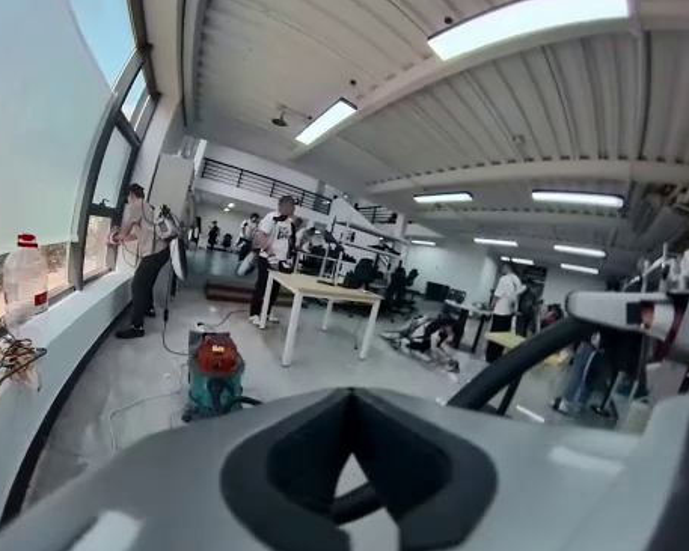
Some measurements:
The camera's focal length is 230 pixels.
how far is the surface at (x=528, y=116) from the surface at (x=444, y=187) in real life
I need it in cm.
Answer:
Around 218.8 centimeters.
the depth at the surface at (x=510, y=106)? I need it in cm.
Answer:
Around 158.1 centimeters.
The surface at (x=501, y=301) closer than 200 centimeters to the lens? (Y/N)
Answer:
N.
